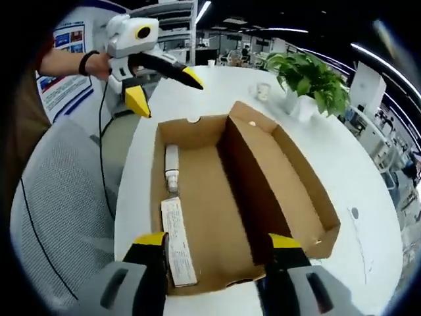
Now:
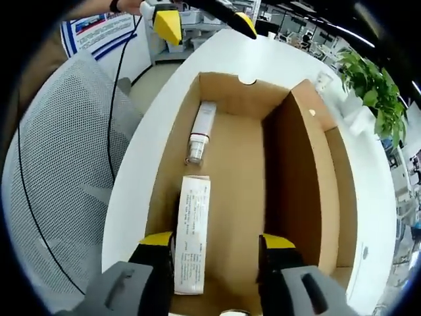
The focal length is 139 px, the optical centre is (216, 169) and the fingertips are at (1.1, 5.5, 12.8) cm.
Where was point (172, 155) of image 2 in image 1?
[157, 190]
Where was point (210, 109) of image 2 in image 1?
[174, 149]
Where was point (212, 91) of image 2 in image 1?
[171, 135]
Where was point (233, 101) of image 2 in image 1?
[189, 138]
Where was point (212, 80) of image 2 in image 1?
[169, 127]
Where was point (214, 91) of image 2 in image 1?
[172, 135]
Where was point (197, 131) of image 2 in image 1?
[169, 168]
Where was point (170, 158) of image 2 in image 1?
[157, 192]
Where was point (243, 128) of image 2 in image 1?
[202, 156]
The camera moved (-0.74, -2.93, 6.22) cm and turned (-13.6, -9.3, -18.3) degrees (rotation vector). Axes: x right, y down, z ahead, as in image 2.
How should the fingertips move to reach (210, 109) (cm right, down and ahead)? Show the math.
Match in image 1: (174, 149)
Lens distortion: small
Corrected for the turn = (174, 149) rotated by (13.6, 9.3, 18.3) degrees = (209, 106)
Disparity in y = 106 - 109 = -3 px, too small to triangulate
Depth by eye ≈ 21.9 cm
Right of the camera ≈ -1.0 cm
Down from the camera ≈ -10.1 cm
From the fingertips = (right, down, depth) - fingertips = (-1.0, -10.1, 21.9) - (1.1, 5.5, 12.8) = (-2.1, -15.6, 9.1) cm
Between the fingers? no
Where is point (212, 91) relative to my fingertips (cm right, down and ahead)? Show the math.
Match in image 1: (171, 135)
Lens distortion: too large to triangulate
Depth by eye ≈ 20.9 cm
Right of the camera ≈ -0.8 cm
Down from the camera ≈ -13.3 cm
From the fingertips = (right, down, depth) - fingertips = (-0.8, -13.3, 20.9) - (1.1, 5.5, 12.8) = (-1.9, -18.8, 8.1) cm
Between the fingers? no
